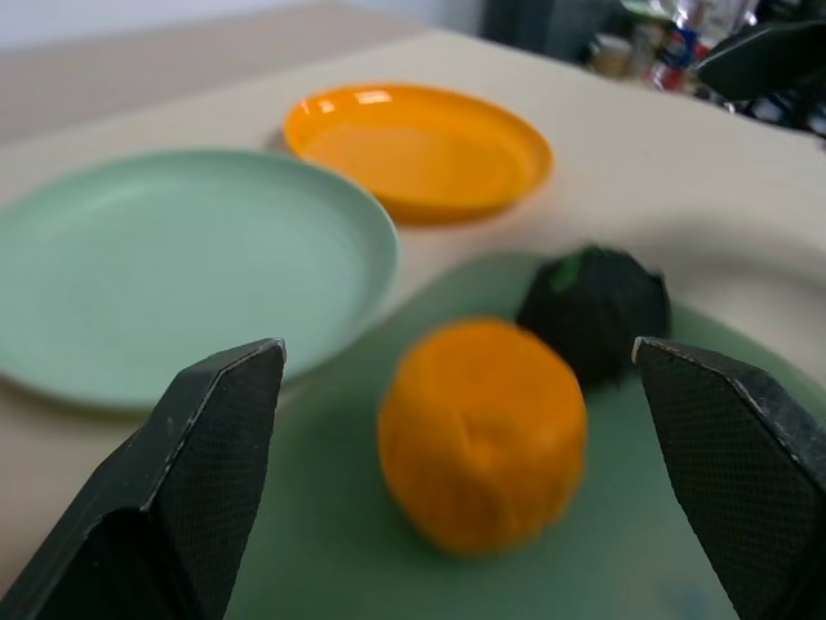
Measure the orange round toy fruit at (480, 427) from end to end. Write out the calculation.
Physical span ≈ 6.8 cm
Edge pixels: (447, 327), (519, 543)
Span in the image = sqrt((519 - 447)^2 + (543 - 327)^2) = 228 px
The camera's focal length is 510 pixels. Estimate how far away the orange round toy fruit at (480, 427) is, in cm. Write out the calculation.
Depth = focal length * physical span / span in the image = 510 * 6.8 / 228 = 15.2 cm
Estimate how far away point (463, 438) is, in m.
0.14
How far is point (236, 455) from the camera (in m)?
0.08
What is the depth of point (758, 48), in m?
0.20
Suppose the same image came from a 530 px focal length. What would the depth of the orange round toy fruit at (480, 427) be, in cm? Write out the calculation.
Depth = focal length * physical span / span in the image = 530 * 6.8 / 228 = 15.8 cm
